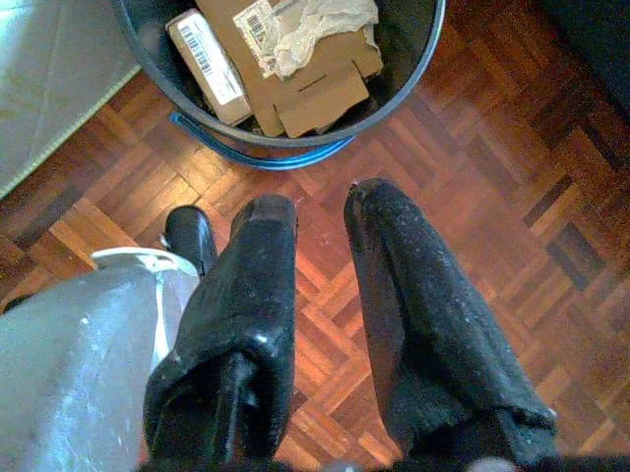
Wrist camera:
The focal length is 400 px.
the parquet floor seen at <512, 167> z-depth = 69.0 centimeters
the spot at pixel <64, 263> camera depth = 61.9 centimeters
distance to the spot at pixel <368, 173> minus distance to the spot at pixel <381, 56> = 21.0 centimeters
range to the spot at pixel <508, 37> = 66.6 centimeters
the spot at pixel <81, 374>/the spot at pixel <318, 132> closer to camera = the spot at pixel <81, 374>
